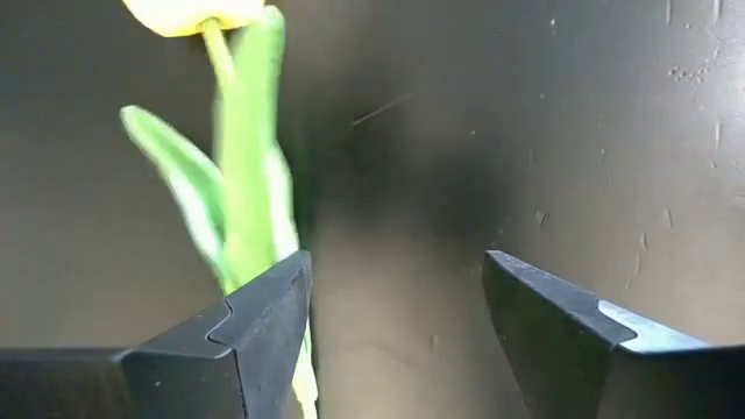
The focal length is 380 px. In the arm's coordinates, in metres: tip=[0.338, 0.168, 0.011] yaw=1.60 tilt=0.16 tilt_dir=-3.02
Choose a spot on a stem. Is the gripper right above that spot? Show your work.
Stem: at (218, 50)
Where the gripper would land: (401, 243)
Gap right in the image: about -0.058 m
Gap up in the image: about 0.064 m
Image right, in the arm's axes = (cos(yaw), sin(yaw)) = (cos(1.60), sin(1.60)) = (-0.029, 1.000)
Image up, in the arm's axes = (-sin(yaw), cos(yaw)) = (-1.000, -0.029)
Move = gap right * image right + gap up * image up = -0.058 * (-0.029, 1.000) + 0.064 * (-1.000, -0.029) = (-0.062, -0.060) m
Target = tip + move = (0.338, 0.168) + (-0.062, -0.060) = (0.276, 0.108) m
Distance to move = sqrt((-0.062)^2 + (-0.060)^2) = 0.086 m
Lined up (within 0.02 m)? 0.086 >= 0.02, so no
